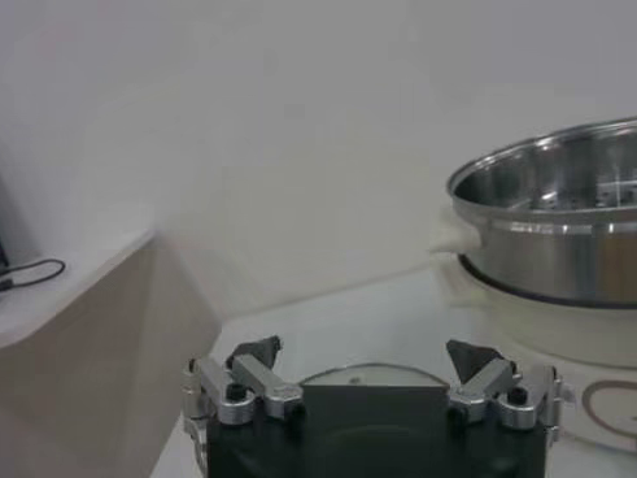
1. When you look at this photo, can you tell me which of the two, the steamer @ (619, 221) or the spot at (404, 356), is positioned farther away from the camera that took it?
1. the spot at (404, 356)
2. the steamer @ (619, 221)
1
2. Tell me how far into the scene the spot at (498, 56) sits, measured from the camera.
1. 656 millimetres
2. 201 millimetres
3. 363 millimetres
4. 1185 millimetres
1
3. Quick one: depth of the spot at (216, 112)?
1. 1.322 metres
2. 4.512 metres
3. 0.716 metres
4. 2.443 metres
3
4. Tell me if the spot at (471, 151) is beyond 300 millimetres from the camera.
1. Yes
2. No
1
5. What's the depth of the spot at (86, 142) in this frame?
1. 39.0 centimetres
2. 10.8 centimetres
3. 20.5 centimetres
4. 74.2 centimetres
4
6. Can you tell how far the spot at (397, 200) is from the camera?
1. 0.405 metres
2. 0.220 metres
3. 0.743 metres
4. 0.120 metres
3
